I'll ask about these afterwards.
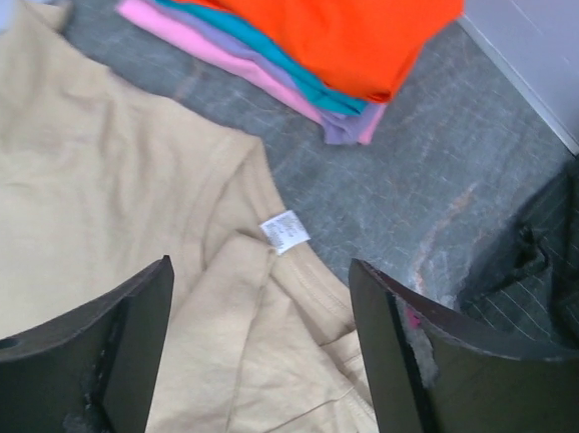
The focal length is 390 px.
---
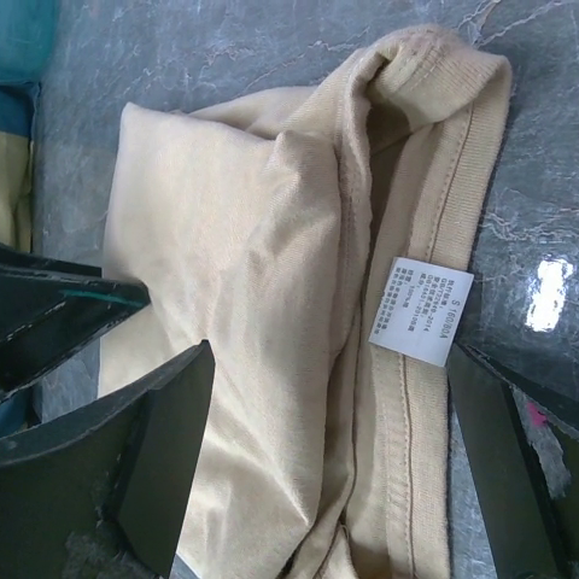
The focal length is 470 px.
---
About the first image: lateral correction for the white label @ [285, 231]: right
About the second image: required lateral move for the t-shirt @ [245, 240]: left
